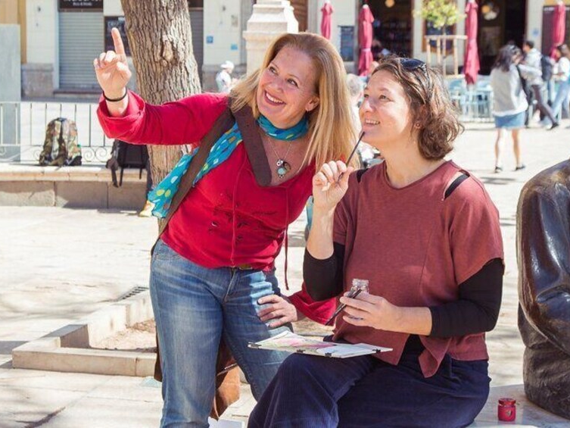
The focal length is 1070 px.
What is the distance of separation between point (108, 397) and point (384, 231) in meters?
2.66

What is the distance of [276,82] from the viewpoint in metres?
3.36

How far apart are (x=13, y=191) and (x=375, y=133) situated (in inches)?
392

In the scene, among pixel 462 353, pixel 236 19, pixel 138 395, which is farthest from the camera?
pixel 236 19

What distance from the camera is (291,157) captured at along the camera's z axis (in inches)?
135

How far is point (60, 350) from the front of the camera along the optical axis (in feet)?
19.0

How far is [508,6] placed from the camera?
109 feet

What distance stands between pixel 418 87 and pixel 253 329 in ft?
3.09

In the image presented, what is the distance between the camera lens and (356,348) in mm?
2885

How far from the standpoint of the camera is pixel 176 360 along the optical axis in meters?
3.38

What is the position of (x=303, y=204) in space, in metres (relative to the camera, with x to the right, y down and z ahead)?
(0.06, -0.03, 3.48)

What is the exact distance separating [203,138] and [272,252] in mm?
439

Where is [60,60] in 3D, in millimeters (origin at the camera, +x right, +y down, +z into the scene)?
(-7113, -4838, 33773)

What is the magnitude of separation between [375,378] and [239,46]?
28799 mm

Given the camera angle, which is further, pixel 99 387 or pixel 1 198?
pixel 1 198

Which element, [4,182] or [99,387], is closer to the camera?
[99,387]

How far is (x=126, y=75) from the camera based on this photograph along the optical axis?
3.22m

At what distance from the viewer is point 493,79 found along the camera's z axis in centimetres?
1439

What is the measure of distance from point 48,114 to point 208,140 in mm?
21114

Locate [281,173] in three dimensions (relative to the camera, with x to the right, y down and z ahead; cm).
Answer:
(-1, -13, 339)

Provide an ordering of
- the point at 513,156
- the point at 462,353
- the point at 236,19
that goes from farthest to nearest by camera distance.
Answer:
the point at 236,19 > the point at 513,156 > the point at 462,353

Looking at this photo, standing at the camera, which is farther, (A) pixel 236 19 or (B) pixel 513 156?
(A) pixel 236 19

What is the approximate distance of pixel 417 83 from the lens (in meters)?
3.08
